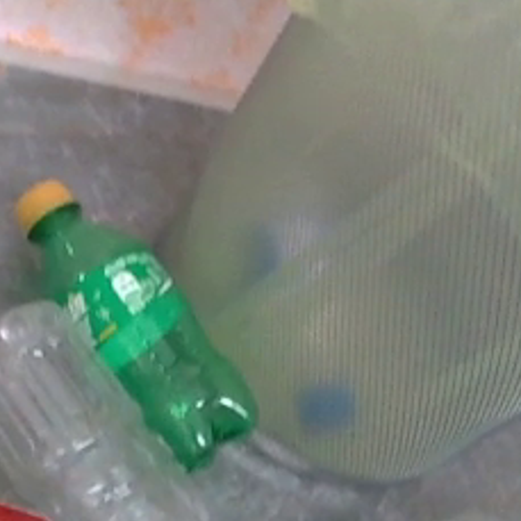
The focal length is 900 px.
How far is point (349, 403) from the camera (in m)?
0.411
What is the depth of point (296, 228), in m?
0.387
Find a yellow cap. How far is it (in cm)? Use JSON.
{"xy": [46, 194], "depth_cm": 45.7}
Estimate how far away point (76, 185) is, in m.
0.531
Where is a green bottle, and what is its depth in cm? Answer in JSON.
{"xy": [105, 278], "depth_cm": 41.9}
